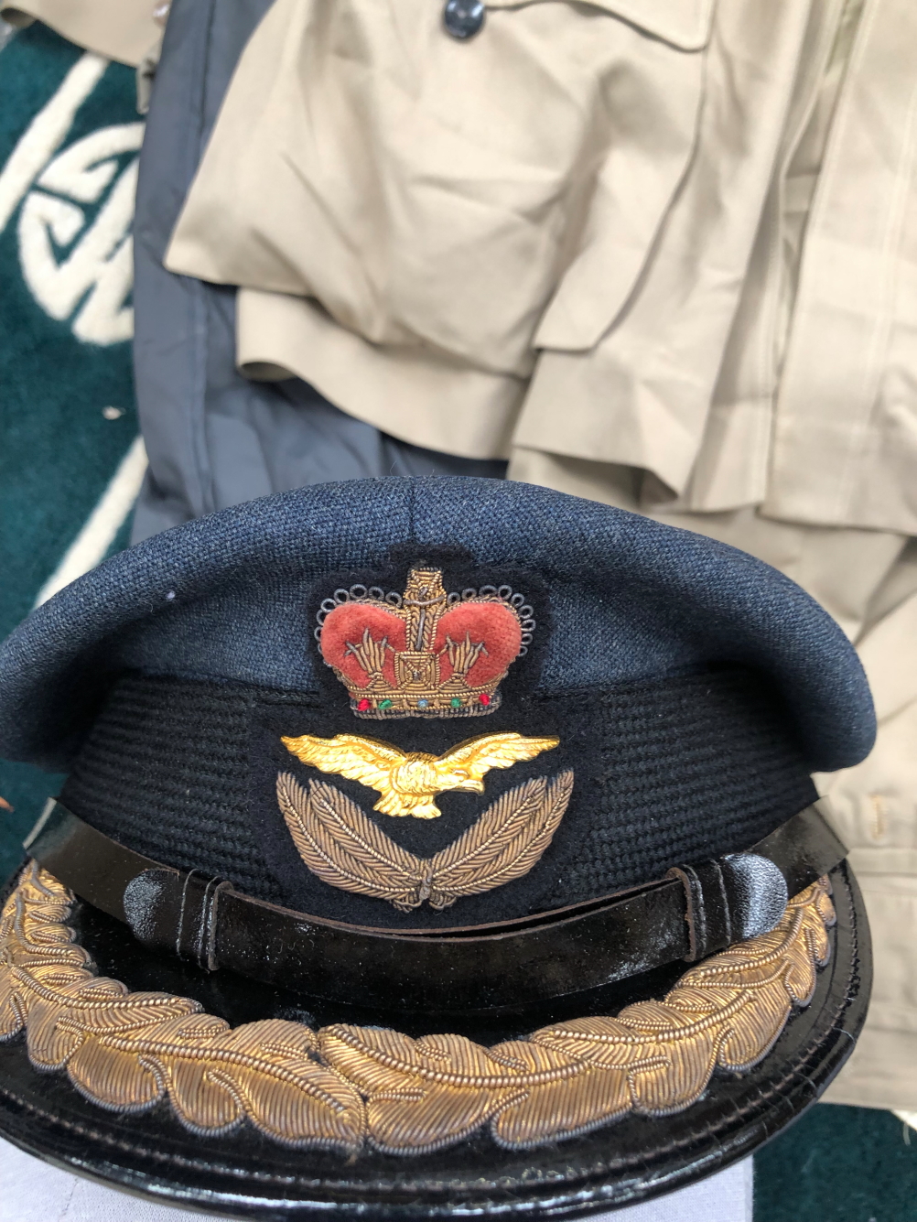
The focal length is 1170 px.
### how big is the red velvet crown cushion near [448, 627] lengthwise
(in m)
0.039

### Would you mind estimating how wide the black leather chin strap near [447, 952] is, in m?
0.015

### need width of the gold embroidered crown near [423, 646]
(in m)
0.041

